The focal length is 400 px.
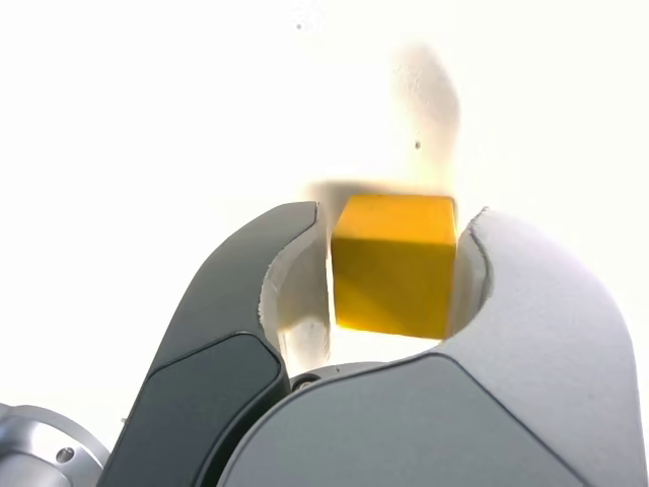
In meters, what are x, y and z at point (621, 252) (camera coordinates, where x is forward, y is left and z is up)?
(0.149, -0.114, -0.003)

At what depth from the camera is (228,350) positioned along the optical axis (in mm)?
71

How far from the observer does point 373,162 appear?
6.12 inches

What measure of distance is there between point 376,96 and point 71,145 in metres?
0.14

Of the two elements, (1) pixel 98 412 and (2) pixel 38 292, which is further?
(1) pixel 98 412

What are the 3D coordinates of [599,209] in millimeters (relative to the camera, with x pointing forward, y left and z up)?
(143, -102, 13)

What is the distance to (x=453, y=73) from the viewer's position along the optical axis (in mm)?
134

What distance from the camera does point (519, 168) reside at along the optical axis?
0.14m

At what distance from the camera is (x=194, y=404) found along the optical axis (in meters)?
0.06

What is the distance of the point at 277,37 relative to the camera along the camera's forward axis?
14.2cm

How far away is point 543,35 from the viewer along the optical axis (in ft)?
0.40

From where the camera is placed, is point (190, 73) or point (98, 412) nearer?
point (190, 73)

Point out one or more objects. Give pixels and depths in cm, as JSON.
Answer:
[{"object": "yellow cube", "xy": [393, 266], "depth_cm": 12.3}]

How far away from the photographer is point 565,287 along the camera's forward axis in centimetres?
7.1

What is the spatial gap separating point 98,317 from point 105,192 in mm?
91

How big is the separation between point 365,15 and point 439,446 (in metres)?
0.13

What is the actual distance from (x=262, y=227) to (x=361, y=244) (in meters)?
0.04

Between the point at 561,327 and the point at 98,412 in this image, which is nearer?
the point at 561,327
